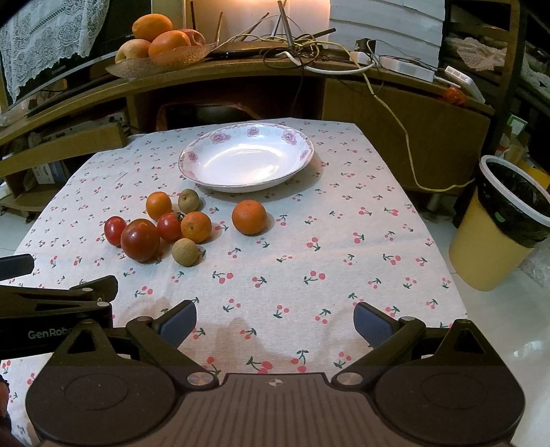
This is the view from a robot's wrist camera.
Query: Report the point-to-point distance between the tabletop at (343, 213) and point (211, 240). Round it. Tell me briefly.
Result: About 0.15 metres.
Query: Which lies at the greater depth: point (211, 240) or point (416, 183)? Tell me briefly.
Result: My answer is point (416, 183).
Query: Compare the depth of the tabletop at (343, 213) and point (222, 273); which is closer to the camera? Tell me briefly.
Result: It looks like point (222, 273) is nearer.
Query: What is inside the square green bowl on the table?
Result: Nothing; the bowl is oval and white.
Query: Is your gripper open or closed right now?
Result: Your gripper is open, with a wide gap between its two black fingers.
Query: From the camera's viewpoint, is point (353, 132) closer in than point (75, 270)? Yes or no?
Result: no
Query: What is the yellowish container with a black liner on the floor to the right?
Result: A trash bin.
